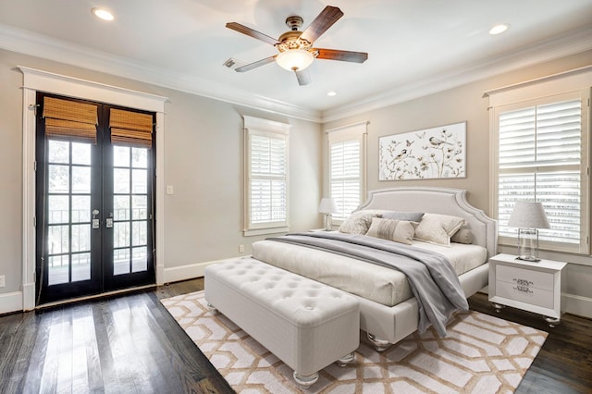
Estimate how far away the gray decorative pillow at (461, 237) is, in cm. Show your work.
Endpoints: (451, 238), (473, 237)
True span ≈ 27.8 cm
Apparent span = √((473 - 451)² + (238 - 237)²) = 22 px
Focal length ≈ 280 px
Depth = focal length · true span / apparent span = 280 · 27.8 / 22 = 353.8 cm
